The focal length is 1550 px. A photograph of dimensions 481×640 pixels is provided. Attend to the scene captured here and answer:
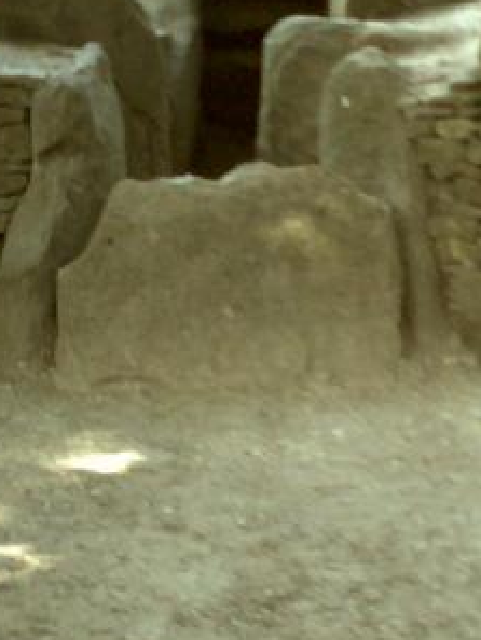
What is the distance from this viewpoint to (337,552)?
4.35 metres

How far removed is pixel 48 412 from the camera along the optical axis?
5.76 meters

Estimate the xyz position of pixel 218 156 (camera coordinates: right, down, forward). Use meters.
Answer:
(-0.14, -1.08, 10.16)

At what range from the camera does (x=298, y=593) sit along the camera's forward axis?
4.07 metres

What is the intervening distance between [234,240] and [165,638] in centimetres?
255

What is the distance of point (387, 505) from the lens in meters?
4.73

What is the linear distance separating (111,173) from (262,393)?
141 centimetres

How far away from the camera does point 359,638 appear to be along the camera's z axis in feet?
12.4

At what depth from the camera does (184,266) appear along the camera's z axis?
6063 mm

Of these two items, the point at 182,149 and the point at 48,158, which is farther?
the point at 182,149

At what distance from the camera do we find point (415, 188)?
6418mm

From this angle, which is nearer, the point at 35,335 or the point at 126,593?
the point at 126,593

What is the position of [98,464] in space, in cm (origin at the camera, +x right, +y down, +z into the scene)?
(-47, 48, 520)

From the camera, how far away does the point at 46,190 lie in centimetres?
646

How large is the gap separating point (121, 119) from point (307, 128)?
88 cm

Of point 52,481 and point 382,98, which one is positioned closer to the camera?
point 52,481

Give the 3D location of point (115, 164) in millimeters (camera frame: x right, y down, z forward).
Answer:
(-547, -680, 6793)

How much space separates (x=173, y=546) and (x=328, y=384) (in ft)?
5.36

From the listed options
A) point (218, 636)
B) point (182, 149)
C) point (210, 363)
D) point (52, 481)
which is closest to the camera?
point (218, 636)

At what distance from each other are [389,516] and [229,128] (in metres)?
6.32

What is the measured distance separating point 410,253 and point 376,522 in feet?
6.38

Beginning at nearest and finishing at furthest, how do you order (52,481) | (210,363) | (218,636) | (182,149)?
(218,636) < (52,481) < (210,363) < (182,149)

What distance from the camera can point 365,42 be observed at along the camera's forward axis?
732 centimetres
